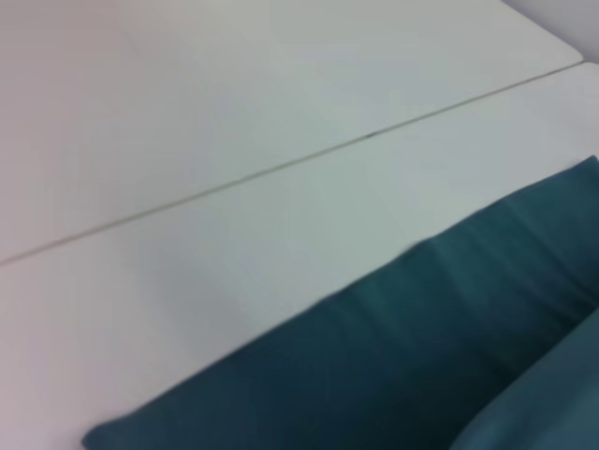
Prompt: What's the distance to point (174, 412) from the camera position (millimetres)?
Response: 285 millimeters.

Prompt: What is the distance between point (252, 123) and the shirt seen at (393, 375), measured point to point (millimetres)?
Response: 244 millimeters.

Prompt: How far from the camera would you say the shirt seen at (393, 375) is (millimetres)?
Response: 336 millimeters.

